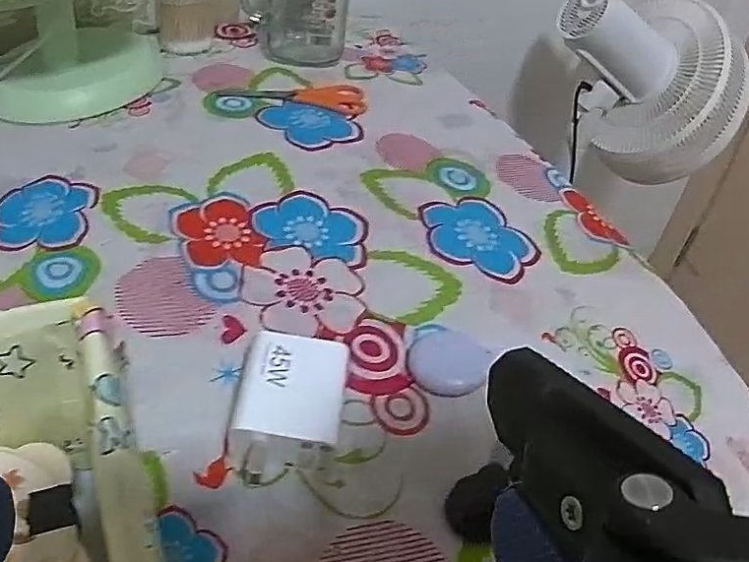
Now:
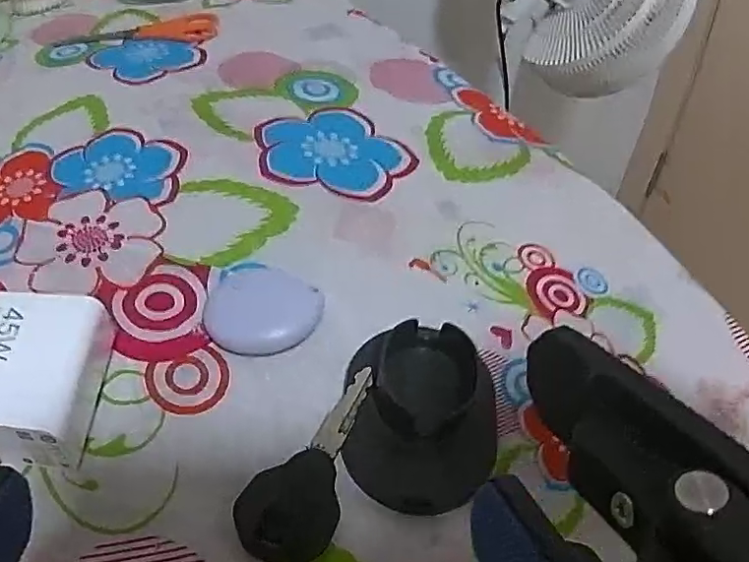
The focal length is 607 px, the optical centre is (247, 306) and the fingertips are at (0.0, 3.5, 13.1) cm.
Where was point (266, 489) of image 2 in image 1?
[467, 490]
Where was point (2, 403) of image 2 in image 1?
[286, 419]
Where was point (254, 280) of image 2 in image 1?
[440, 338]
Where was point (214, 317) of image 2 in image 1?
[414, 365]
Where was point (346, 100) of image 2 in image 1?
[482, 191]
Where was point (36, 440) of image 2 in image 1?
[315, 449]
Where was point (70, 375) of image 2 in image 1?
[338, 402]
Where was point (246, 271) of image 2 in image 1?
[432, 331]
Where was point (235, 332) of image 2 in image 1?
[432, 378]
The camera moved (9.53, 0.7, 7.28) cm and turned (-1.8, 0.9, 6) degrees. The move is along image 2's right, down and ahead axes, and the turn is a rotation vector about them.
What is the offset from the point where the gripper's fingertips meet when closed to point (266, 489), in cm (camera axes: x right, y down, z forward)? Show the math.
In image 1: (467, 490)
Lens distortion: too large to triangulate
Depth by eye ≈ 18.0 cm
Right of the camera ≈ 0.6 cm
Down from the camera ≈ 5.6 cm
Offset = (right, down, depth) − fingertips = (0.6, 5.6, 18.0) − (0.0, 3.5, 13.1) = (0.6, 2.1, 4.9) cm
Would the fingertips close on that exact spot? no
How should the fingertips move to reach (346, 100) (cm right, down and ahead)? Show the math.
In image 1: (482, 191)
Lens distortion: too large to triangulate
Depth by eye ≈ 33.7 cm
Right of the camera ≈ 5.8 cm
Down from the camera ≈ -12.0 cm
Offset = (right, down, depth) − fingertips = (5.8, -12.0, 33.7) − (0.0, 3.5, 13.1) = (5.8, -15.5, 20.6) cm
Would the fingertips close on that exact spot? no
